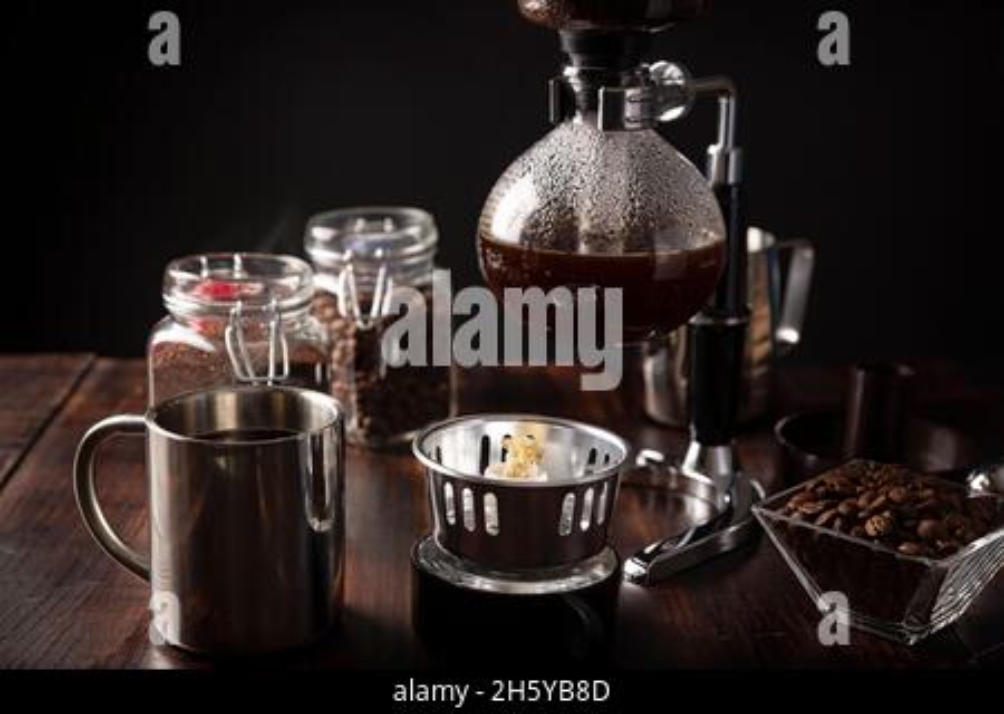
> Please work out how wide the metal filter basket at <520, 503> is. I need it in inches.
3.0 inches
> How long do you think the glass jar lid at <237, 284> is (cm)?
7.2 centimeters
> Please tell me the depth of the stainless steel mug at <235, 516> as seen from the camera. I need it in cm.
101.8 centimeters
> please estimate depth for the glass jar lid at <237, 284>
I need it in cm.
123.3 centimeters
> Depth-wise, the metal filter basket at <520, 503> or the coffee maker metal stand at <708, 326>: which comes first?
The metal filter basket
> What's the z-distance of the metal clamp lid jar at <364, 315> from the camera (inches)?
50.5 inches
